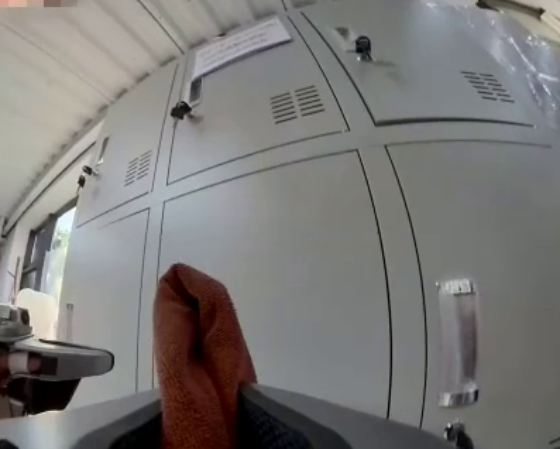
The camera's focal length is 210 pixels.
> how far apart the point at (x=161, y=189) and the rust-red cloth at pixel (x=196, y=380)
around 30.5 centimeters
> Camera distance of the rust-red cloth at pixel (x=196, y=380)?
around 6.7 centimeters
> Looking at this photo, would you say the point at (x=278, y=273) is nearer to the camera than the point at (x=370, y=117)? Yes or no?
yes
> Can you tell me which is farther away, the point at (x=209, y=393) or the point at (x=161, y=189)?
the point at (x=161, y=189)
